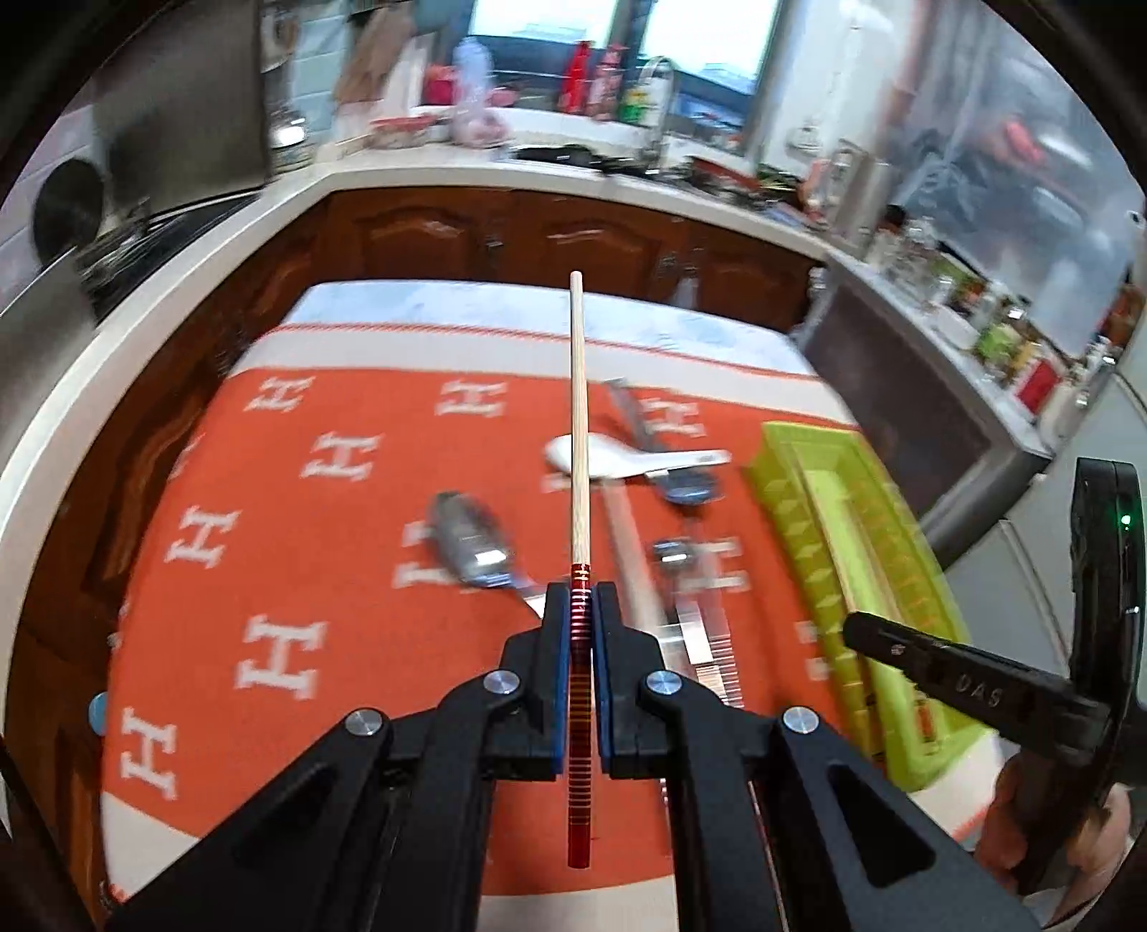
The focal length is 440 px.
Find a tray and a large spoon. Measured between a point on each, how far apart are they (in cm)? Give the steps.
Tray: pixel (858, 551), depth ≈ 31.6 cm
Large spoon: pixel (464, 532), depth ≈ 24.1 cm
Offset in the image plane ≈ 30.6 cm
Depth offset = 31.6 − 24.1 = 7.5 cm
Straight-line distance = √(offset in the image plane² + depth offset²) = √(30.6² + 7.5²) = 31.5 cm
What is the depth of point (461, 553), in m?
0.236
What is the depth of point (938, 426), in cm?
57.9
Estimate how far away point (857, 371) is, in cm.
77.2
